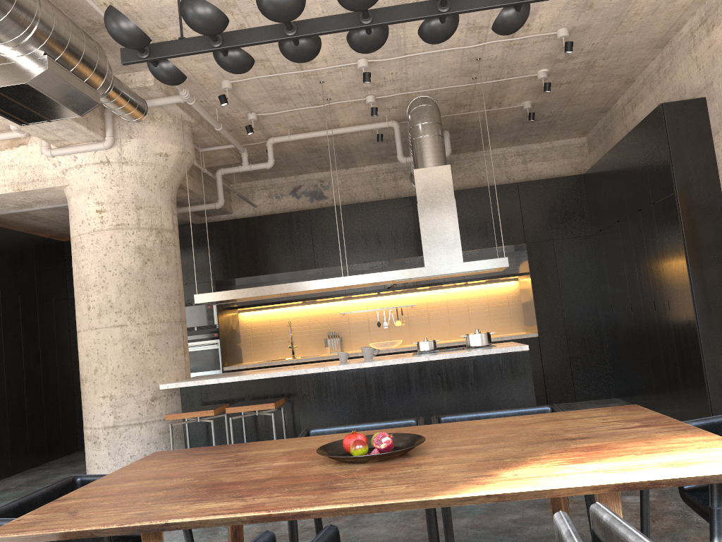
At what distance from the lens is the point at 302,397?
19.2 feet

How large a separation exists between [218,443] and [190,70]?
3603mm

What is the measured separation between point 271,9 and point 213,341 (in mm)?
6936

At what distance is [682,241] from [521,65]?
2405mm

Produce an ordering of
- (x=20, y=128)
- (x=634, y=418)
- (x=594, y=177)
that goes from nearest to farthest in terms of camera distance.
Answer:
1. (x=634, y=418)
2. (x=20, y=128)
3. (x=594, y=177)

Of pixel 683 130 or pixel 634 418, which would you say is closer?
pixel 634 418

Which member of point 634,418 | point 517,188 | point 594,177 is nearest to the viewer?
point 634,418

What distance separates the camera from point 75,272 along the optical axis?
630cm

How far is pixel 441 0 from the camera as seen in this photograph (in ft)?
8.21

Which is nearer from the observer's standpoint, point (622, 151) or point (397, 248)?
point (622, 151)

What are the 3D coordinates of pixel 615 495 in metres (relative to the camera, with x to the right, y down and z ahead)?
(0.79, 0.69, 1.93)

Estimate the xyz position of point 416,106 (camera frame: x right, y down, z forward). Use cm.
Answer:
(57, -168, 639)

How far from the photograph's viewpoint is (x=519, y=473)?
77.2 inches

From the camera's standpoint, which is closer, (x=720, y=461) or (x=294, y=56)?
(x=720, y=461)

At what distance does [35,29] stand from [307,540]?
354cm

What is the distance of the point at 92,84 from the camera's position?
453cm

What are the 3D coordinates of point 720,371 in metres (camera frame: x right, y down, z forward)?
(3.18, 0.89, 5.53)

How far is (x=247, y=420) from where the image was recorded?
6231 mm

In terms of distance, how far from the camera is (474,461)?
2.18 m

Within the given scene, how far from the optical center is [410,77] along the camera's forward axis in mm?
6510

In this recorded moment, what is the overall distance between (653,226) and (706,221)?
26.5 inches

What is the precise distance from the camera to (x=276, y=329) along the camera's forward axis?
32.0ft

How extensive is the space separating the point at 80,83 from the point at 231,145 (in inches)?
122
